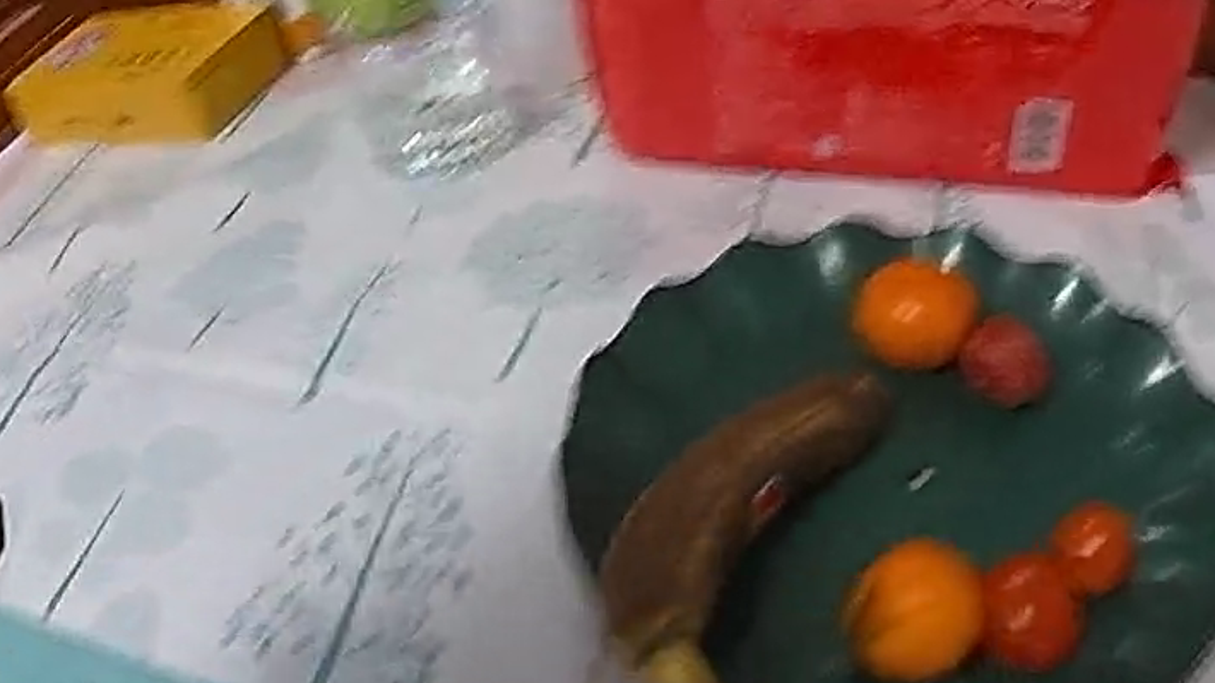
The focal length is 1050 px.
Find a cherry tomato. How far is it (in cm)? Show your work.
Location: (1031, 598)
Endpoints: (1033, 555), (1033, 670)
Size in the image = 670 - 555 = 115 px
Actual size ~ 3.5 cm
Distance = focal length * actual size / size in the image = 1050 * 3.5 / 115 = 32.0 cm
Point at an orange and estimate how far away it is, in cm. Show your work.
Location: (916, 613)
Endpoints: (912, 540), (912, 682)
Size in the image = 682 - 540 = 142 px
Actual size ~ 4.2 cm
Distance = focal length * actual size / size in the image = 1050 * 4.2 / 142 = 31.1 cm
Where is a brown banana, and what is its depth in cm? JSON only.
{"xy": [669, 558], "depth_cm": 30.2}
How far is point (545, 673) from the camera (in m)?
0.33
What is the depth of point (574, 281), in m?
0.46
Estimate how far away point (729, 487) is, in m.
0.32
